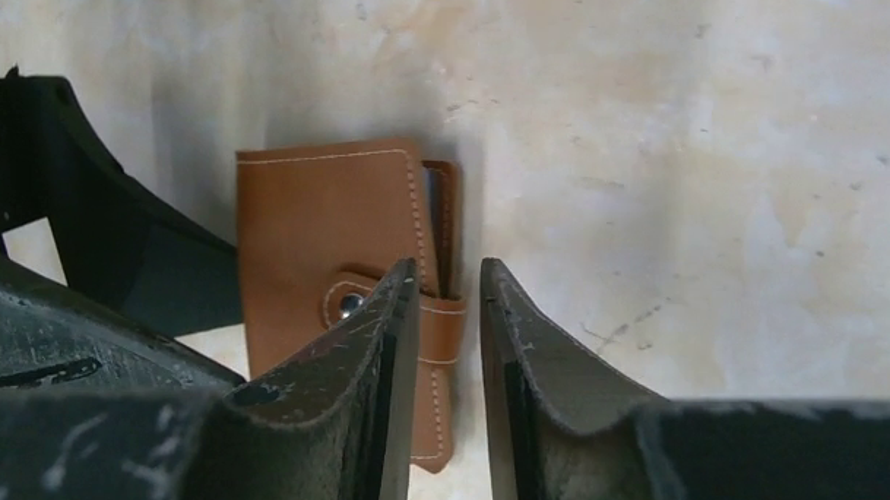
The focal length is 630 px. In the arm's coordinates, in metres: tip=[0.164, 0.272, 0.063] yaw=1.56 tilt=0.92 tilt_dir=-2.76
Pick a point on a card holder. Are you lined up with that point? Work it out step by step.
Card holder: at (322, 233)
Spot straight below the gripper: (526, 244)
Error right in the image ≈ -0.059 m
Error up in the image ≈ 0.002 m
Image right, in the arm's axes = (cos(yaw), sin(yaw)) = (cos(1.56), sin(1.56)) = (0.011, 1.000)
Image up, in the arm's axes = (-sin(yaw), cos(yaw)) = (-1.000, 0.011)
Move = error right × image right + error up × image up = -0.059 × (0.011, 1.000) + 0.002 × (-1.000, 0.011) = (-0.003, -0.059) m
Target = tip + move = (0.164, 0.272) + (-0.003, -0.059) = (0.161, 0.213) m
Distance to move = √((-0.003)² + (-0.059)²) = 0.059 m
Lined up (within 0.02 m)? 0.059 ≥ 0.02, so no
